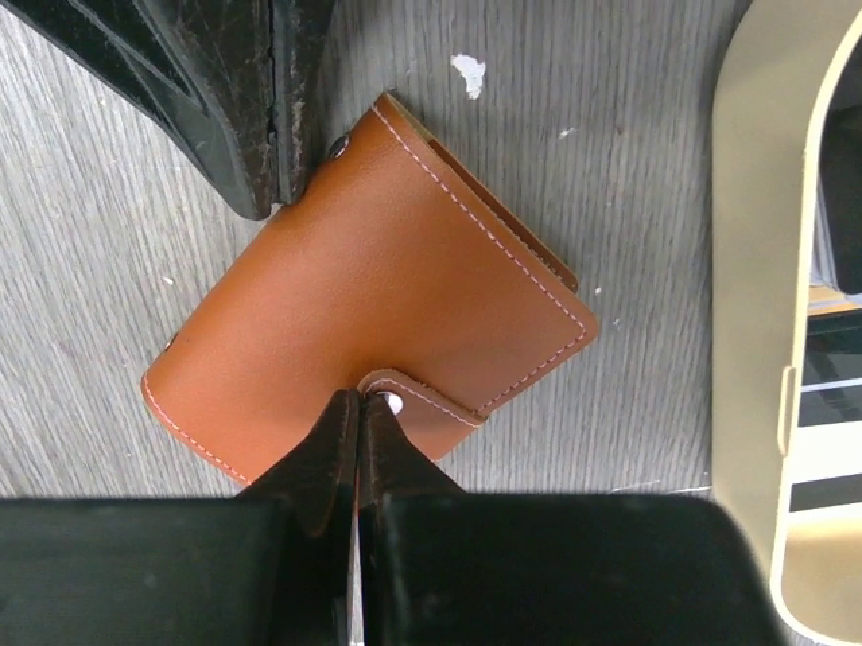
Q1. Does the beige tray at x=849, y=559 appear on the left or right relative to the tool tip?
(A) left (B) right
A1. (B)

